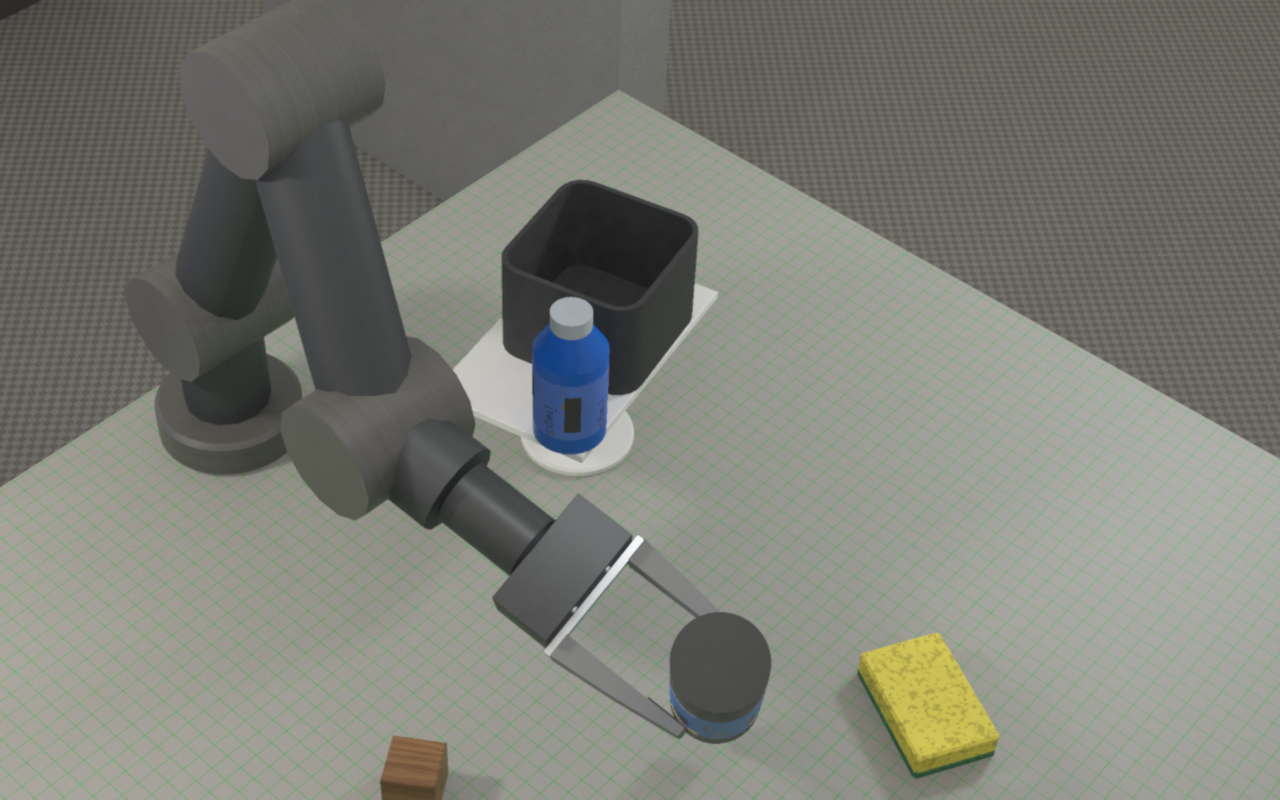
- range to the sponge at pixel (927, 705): 1.41 metres
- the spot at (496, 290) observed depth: 1.73 metres
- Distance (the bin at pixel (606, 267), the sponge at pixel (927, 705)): 0.43 metres
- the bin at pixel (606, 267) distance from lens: 1.59 metres
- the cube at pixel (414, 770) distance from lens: 1.34 metres
